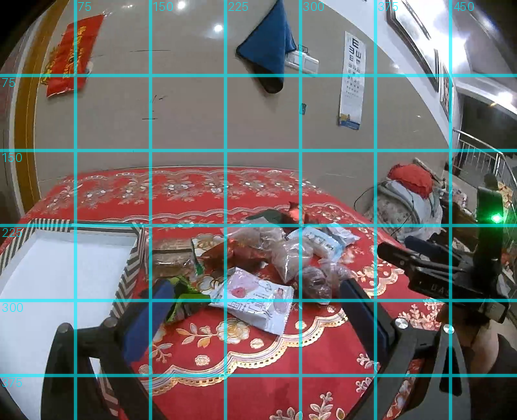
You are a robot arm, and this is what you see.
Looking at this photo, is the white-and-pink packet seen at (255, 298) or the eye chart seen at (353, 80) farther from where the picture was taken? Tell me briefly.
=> The farther one is the eye chart.
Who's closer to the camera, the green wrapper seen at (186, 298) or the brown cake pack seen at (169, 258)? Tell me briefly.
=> The green wrapper.
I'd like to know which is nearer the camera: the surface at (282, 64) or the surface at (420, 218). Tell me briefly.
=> The surface at (282, 64).
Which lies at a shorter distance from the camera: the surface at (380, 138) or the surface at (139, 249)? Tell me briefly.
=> That would be the surface at (139, 249).
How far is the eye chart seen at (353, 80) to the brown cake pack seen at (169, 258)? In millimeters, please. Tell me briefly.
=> It's about 1065 millimeters.
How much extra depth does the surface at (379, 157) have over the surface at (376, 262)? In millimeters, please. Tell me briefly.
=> Approximately 750 millimeters.
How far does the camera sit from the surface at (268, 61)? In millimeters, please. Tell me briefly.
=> It's roughly 498 millimeters from the lens.
